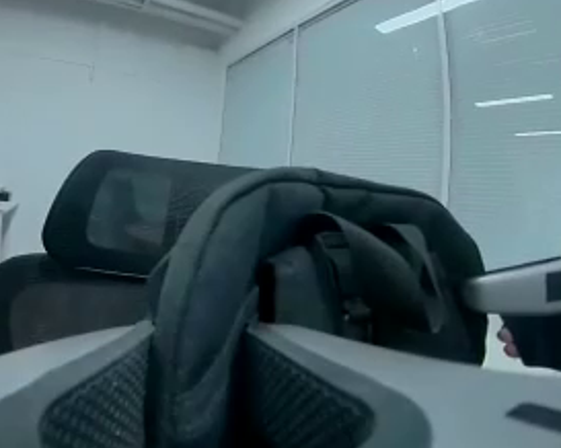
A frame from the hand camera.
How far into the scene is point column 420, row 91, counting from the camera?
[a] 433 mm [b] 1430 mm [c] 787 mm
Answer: b
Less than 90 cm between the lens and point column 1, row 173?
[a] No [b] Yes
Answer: a
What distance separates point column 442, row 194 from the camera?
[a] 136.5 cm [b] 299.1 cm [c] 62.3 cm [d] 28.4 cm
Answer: a
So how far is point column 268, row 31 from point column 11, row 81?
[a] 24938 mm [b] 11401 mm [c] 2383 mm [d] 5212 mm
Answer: c
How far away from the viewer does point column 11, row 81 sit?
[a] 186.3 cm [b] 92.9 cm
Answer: a
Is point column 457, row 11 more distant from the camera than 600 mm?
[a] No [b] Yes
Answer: b
